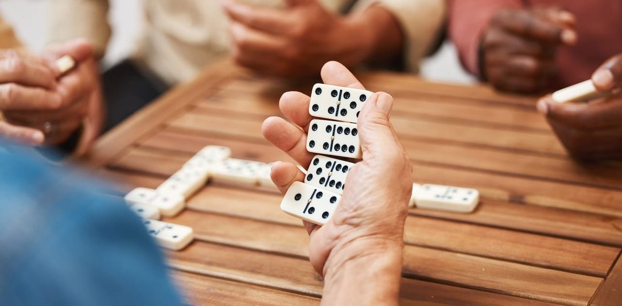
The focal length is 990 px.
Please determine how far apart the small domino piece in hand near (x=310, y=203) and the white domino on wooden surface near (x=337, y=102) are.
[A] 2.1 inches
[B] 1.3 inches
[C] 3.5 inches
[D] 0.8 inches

C

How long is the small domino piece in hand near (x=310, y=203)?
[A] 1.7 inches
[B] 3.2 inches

A

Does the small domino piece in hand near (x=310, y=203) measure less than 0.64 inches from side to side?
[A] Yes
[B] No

B

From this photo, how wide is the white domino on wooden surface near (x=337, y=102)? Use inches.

1.1 inches

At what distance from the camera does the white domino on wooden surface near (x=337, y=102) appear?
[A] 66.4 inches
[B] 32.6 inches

B

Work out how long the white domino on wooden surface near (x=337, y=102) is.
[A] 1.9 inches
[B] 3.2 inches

A

